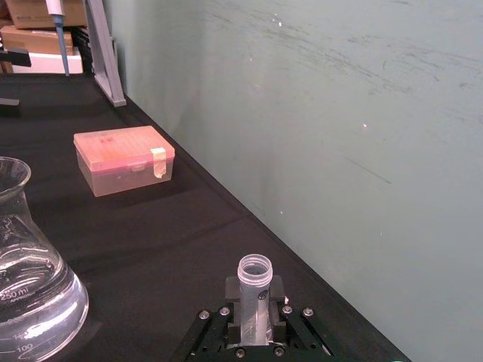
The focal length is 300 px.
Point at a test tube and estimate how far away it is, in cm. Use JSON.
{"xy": [255, 273], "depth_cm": 15.2}
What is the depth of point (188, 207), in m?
0.42
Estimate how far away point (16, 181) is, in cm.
18.3
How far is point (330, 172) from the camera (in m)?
0.74
